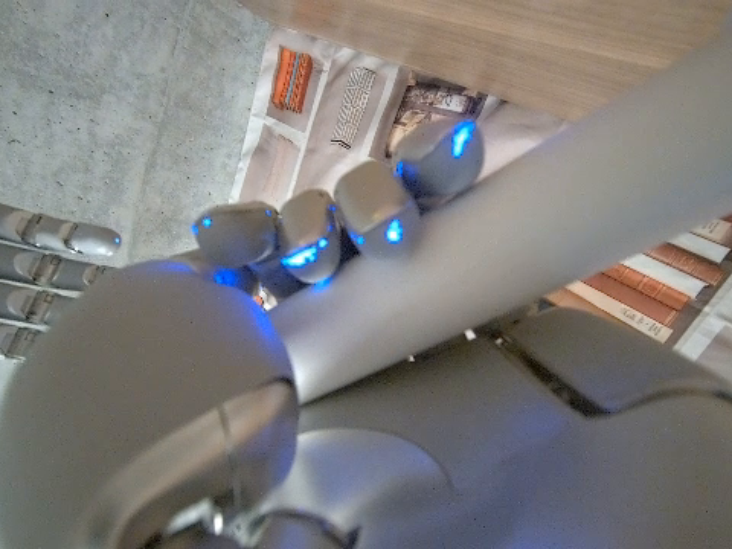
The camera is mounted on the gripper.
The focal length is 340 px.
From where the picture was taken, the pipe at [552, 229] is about 72 mm away.
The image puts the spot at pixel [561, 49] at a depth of 294 mm.
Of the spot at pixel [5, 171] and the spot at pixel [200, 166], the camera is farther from the spot at pixel [200, 166].
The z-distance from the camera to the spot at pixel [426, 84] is 556 mm.
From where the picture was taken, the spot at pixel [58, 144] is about 640 mm away.
